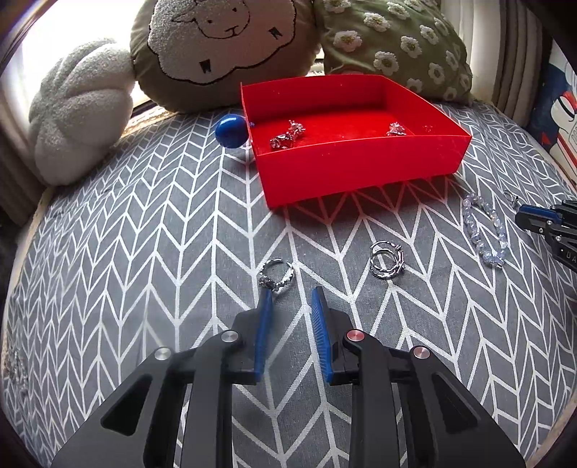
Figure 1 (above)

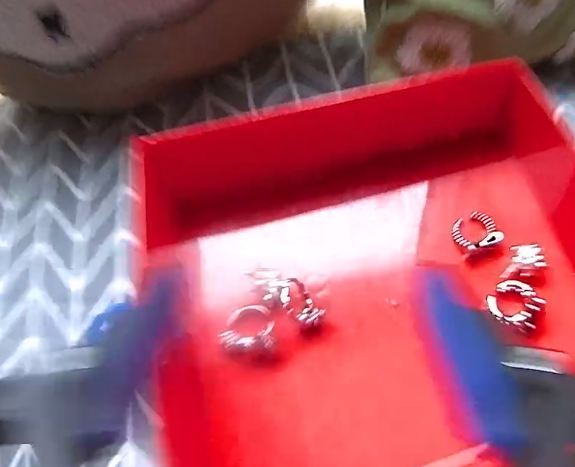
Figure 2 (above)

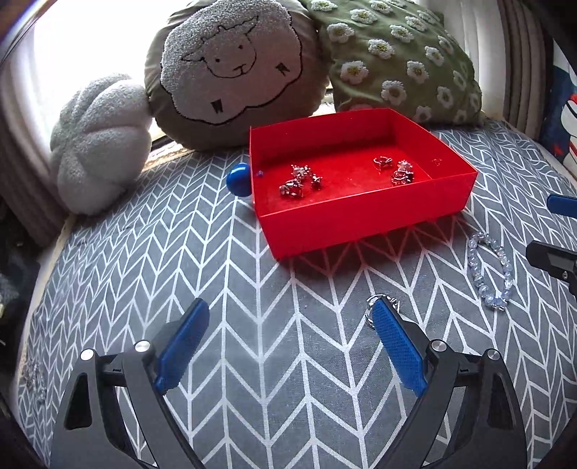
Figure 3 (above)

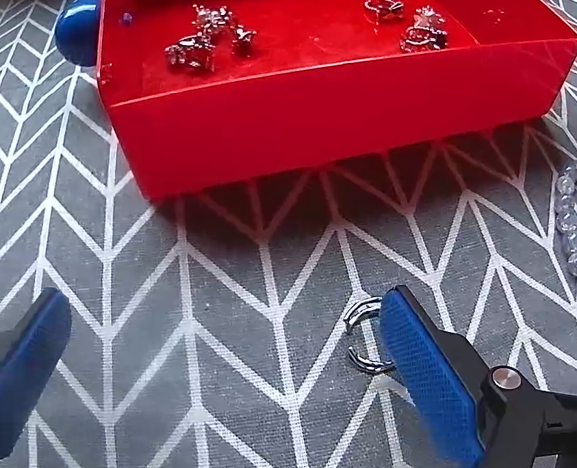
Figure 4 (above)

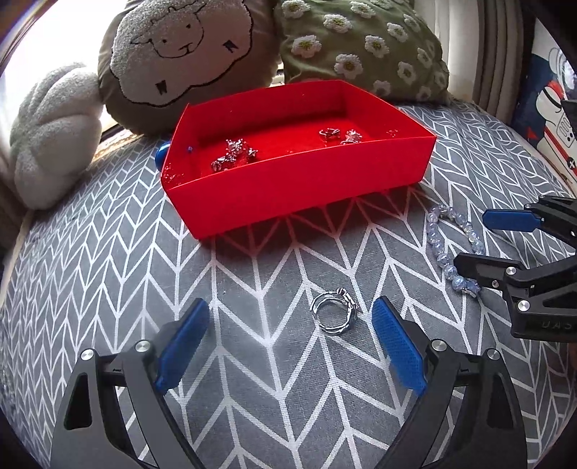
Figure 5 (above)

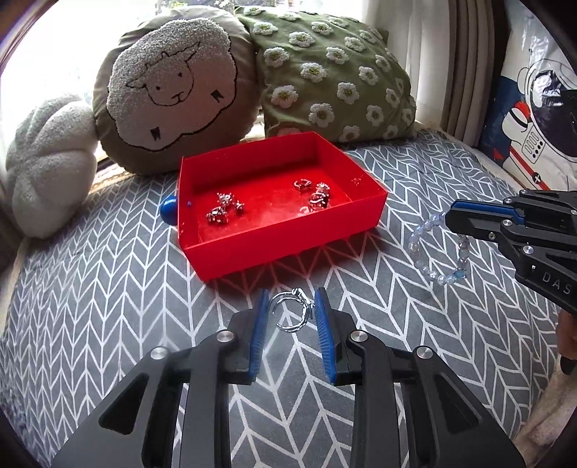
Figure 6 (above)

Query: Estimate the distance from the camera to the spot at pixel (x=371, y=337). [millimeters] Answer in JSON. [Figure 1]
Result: {"estimate_mm": 76}
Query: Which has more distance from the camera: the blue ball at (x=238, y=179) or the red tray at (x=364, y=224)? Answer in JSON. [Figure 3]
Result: {"estimate": "blue ball"}
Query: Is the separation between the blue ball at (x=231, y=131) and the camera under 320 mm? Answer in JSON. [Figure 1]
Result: {"estimate": true}
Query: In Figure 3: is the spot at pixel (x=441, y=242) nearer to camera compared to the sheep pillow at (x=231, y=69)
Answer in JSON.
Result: {"estimate": true}
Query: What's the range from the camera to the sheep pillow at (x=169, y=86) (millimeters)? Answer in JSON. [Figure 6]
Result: {"estimate_mm": 258}
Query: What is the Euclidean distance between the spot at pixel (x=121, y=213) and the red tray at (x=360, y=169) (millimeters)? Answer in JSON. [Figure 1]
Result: {"estimate_mm": 244}
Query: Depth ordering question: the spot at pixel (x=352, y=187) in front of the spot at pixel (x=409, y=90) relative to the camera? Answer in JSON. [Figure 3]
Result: {"estimate": true}
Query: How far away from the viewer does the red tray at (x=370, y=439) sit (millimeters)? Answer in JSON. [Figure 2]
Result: {"estimate_mm": 182}
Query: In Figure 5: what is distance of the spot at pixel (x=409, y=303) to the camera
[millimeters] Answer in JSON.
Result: {"estimate_mm": 115}
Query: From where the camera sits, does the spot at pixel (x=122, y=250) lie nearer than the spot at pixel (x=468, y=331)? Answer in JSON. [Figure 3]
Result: {"estimate": false}
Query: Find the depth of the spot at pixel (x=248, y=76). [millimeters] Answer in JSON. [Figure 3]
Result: {"estimate_mm": 274}
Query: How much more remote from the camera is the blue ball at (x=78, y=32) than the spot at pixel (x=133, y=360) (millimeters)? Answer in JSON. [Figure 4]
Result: {"estimate_mm": 30}
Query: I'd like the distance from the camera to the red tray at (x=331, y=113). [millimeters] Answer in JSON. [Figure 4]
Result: {"estimate_mm": 139}
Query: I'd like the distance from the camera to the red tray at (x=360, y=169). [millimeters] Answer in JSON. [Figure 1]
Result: {"estimate_mm": 155}
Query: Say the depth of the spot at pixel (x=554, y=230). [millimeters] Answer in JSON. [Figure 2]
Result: {"estimate_mm": 215}
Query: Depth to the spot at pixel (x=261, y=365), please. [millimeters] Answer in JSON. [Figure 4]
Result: {"estimate_mm": 128}
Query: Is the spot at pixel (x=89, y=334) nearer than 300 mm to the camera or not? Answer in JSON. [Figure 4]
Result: {"estimate": true}
